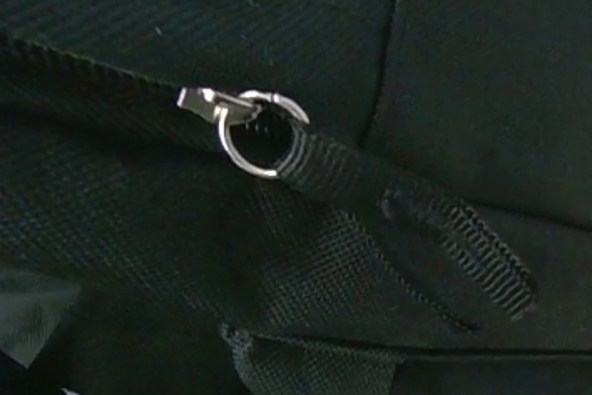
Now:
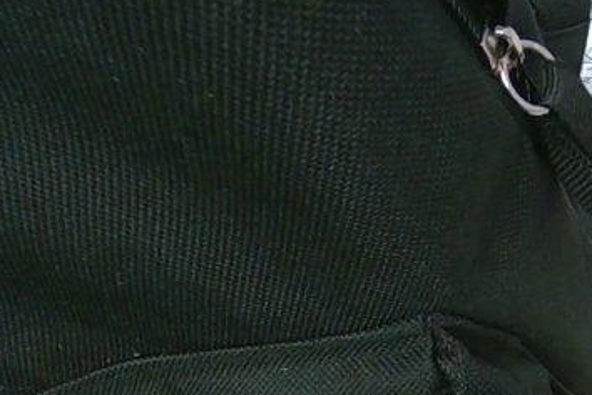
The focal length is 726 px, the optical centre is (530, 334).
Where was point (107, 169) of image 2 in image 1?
out of view
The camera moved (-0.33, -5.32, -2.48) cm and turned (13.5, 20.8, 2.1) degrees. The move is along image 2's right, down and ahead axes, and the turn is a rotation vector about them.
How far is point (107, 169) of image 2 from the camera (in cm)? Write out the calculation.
Match in image 1: out of view, so can't triangulate
Estimated depth ~ 10.7 cm
